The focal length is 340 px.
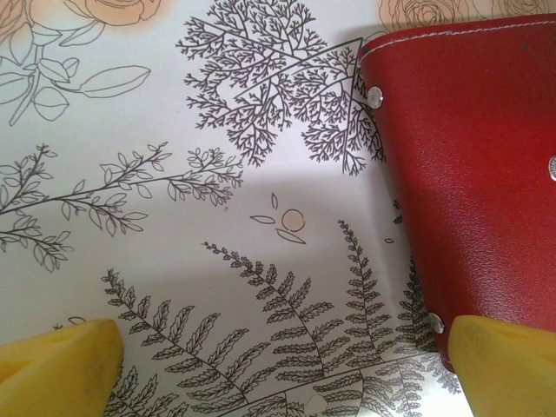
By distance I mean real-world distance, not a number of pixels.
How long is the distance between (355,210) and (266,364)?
0.056 meters

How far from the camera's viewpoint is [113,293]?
0.096 metres

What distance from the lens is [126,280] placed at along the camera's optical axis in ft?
0.319

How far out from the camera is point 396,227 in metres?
0.114

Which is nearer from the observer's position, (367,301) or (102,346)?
(102,346)

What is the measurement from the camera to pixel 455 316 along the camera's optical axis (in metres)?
0.099

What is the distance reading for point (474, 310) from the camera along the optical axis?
0.097 meters

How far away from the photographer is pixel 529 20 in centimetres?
10.8

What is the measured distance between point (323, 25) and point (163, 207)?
80 mm

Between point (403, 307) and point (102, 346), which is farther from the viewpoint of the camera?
point (403, 307)

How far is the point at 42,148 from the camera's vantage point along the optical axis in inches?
3.75

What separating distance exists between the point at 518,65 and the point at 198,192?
10.6 centimetres

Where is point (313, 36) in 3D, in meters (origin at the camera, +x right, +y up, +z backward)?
(0.011, 0.058, -0.113)

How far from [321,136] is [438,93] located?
0.037 metres

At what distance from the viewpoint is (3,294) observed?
9.1cm

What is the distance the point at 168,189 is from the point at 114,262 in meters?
0.026

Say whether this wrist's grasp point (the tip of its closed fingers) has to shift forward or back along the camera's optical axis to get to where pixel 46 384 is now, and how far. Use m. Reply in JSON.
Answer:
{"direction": "back", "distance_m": 0.028}

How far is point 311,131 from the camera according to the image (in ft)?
0.364

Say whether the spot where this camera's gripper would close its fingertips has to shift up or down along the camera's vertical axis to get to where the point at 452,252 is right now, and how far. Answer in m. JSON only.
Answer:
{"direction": "up", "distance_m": 0.022}

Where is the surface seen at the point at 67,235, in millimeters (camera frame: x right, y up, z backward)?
(-61, -8, -95)

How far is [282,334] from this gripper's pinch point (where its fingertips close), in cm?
1.2

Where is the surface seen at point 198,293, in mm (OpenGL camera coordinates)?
(-25, -25, -101)

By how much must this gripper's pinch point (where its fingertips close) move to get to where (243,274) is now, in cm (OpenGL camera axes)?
(-1.3, 1.4, -1.0)

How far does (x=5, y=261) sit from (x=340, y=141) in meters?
0.104
